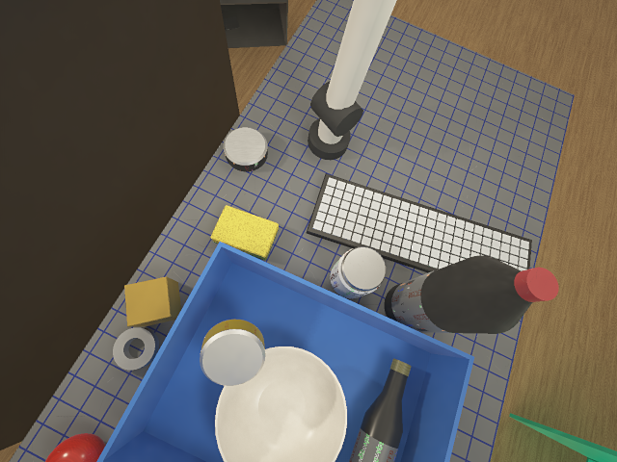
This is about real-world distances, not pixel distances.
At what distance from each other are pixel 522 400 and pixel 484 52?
6.217 ft

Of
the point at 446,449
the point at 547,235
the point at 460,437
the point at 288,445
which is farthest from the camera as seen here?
the point at 547,235

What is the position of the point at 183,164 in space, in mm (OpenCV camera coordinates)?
(-493, -264, 1244)

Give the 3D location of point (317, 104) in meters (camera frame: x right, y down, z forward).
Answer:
(0.016, -0.221, 0.549)

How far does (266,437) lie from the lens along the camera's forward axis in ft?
1.602

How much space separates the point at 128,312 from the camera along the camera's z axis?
475mm

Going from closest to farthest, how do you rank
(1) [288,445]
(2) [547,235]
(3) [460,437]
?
1. (1) [288,445]
2. (3) [460,437]
3. (2) [547,235]

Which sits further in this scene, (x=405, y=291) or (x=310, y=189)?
(x=310, y=189)

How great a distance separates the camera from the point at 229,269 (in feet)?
1.860

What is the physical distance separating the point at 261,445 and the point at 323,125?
0.542m

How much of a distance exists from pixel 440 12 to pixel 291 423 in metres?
2.383

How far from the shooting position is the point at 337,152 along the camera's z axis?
62.9 centimetres

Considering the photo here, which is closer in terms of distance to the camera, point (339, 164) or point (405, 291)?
point (405, 291)

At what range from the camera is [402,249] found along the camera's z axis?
0.593 m

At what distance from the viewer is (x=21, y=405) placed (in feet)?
3.228

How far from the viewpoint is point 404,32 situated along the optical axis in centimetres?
78.3

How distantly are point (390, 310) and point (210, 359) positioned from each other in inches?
11.88

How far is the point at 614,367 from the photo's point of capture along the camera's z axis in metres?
1.406

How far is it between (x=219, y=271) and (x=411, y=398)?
0.384 metres

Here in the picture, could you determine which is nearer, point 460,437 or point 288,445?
point 288,445

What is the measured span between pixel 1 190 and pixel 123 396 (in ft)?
1.603

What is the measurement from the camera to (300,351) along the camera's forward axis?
0.480 metres

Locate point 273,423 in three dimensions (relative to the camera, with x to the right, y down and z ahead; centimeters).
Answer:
(-5.6, 30.3, 49.7)
